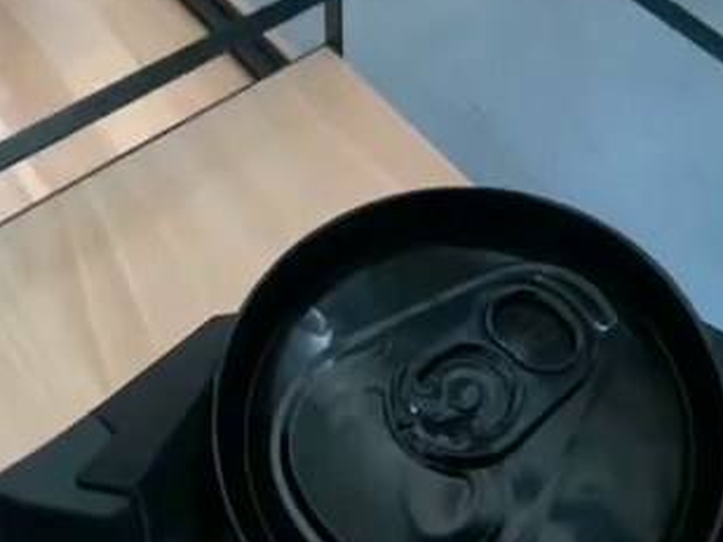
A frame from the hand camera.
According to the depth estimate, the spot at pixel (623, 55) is 163.3 cm from the camera.
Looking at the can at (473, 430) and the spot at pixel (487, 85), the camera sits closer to the can at (473, 430).
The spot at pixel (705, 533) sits 7.8 cm from the camera.
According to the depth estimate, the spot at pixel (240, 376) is 8.7 cm from the camera.
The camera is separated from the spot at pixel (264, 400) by 8.9 cm.
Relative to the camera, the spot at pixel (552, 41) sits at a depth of 164.8 cm.
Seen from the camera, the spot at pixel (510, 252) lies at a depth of 9.3 cm.
